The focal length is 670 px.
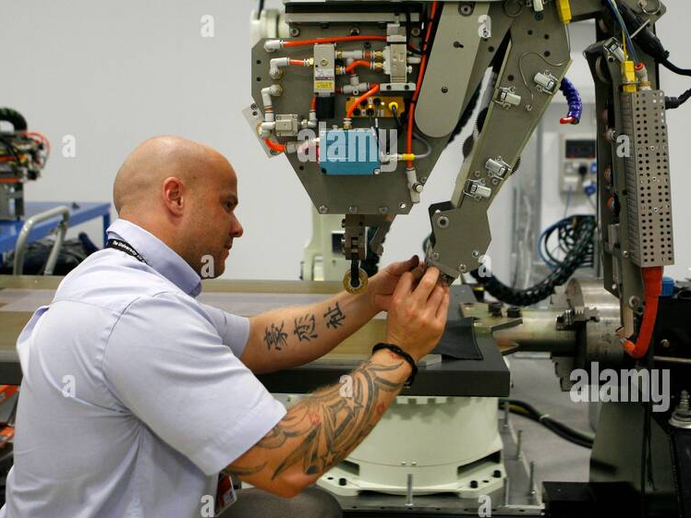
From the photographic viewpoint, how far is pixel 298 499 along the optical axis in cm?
188

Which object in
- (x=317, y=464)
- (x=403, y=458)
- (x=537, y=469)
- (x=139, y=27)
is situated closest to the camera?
(x=317, y=464)

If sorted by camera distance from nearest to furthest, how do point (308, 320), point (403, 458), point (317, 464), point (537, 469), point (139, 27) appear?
point (317, 464) → point (308, 320) → point (403, 458) → point (537, 469) → point (139, 27)

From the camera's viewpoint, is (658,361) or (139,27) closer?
(658,361)

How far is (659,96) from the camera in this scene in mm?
1486

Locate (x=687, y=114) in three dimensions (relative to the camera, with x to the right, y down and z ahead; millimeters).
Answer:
(2556, -1080, 4942)

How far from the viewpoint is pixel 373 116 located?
59.8 inches

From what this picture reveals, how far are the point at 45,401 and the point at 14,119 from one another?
339 centimetres

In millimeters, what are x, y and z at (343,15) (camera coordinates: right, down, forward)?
(-5, -550, 1472)

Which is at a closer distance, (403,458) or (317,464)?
(317,464)

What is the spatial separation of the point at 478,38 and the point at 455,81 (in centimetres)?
11

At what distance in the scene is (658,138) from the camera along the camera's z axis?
58.8 inches

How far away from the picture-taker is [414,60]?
1.49 metres

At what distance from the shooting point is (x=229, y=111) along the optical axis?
5199 mm

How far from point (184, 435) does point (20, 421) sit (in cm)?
37

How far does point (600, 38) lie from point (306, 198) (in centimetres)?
382

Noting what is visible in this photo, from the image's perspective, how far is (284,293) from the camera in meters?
2.30

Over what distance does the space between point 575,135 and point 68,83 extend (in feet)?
12.7

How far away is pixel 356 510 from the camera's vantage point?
239 centimetres

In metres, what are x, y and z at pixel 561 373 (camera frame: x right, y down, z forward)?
(0.65, 0.34, 2.09)

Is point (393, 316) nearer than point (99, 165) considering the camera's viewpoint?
Yes

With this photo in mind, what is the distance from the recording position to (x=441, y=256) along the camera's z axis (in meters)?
1.59

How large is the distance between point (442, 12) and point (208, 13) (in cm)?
403
